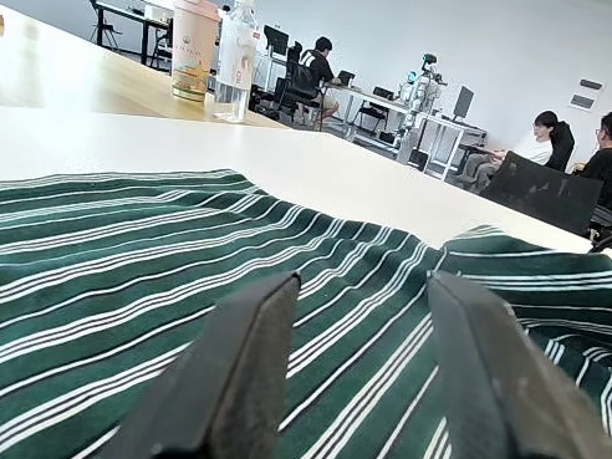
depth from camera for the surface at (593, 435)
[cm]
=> Its depth is about 4.7 cm.
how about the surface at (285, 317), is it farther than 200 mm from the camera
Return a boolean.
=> False
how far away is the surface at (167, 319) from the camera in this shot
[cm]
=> Estimated at 19.2 cm.
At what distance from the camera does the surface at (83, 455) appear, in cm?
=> Maybe 13.0 cm.
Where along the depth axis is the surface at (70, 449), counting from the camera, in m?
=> 0.131 m, roughly.
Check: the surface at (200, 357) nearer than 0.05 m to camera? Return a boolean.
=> False
